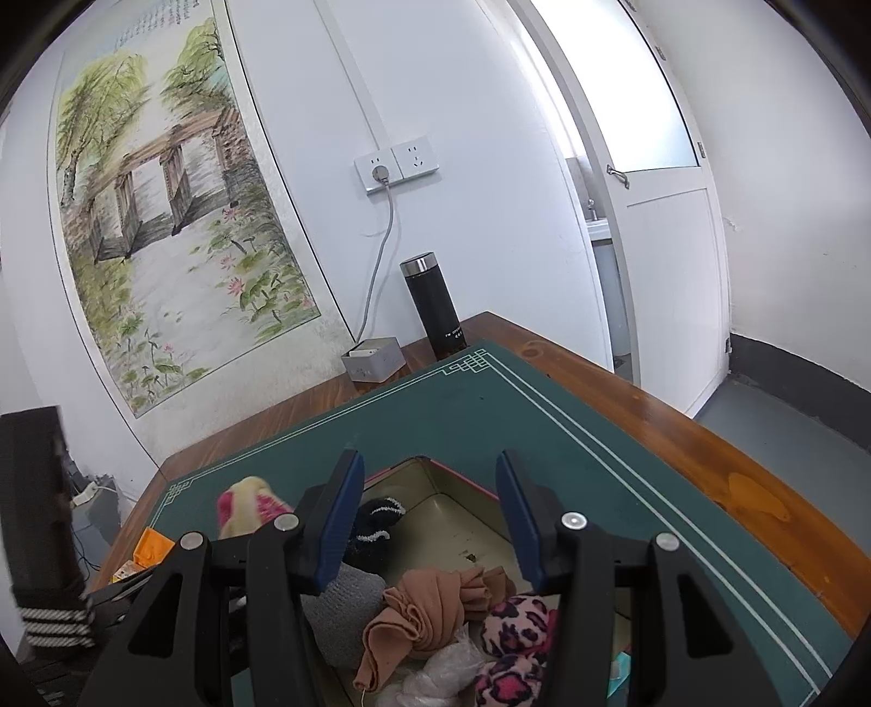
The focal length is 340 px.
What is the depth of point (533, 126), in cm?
65.8
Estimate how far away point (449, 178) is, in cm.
67.6
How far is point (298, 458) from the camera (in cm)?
48.6
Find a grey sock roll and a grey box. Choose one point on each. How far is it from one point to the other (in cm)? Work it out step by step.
Grey sock roll: pixel (349, 602), depth ≈ 18.0 cm
Grey box: pixel (373, 359), depth ≈ 62.0 cm
Gap across the image ≈ 18.4 cm
Depth gap = 62.0 − 18.0 = 44.0 cm
Straight-line distance = √(gap across the image² + depth gap²) = √(18.4² + 44.0²) = 47.7 cm
